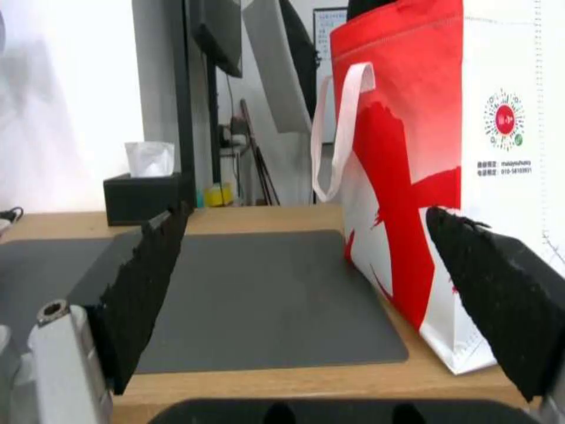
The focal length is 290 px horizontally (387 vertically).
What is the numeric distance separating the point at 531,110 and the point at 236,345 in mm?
354

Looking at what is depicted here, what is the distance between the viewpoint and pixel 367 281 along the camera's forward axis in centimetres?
46.0

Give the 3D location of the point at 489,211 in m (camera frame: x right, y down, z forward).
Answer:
(0.196, -0.002, 0.269)

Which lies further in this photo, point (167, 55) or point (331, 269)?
point (167, 55)

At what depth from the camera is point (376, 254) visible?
0.355 m

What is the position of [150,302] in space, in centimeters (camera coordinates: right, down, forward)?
(-4.2, 2.1, 9.1)

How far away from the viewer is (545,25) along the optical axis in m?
0.267

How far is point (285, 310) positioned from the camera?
398 millimetres

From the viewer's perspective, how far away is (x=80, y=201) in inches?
35.23

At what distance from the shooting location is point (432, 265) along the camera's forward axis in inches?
11.37

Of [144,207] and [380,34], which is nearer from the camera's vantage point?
[380,34]

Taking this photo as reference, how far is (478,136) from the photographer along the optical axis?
0.866 feet

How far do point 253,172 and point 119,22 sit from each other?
7.390ft

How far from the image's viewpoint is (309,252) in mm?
566

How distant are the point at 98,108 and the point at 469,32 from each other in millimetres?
943

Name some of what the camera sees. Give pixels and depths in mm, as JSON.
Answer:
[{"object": "bag", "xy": [412, 176], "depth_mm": 292}]

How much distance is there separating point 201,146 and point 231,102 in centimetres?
181.2

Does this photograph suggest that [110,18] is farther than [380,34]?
Yes
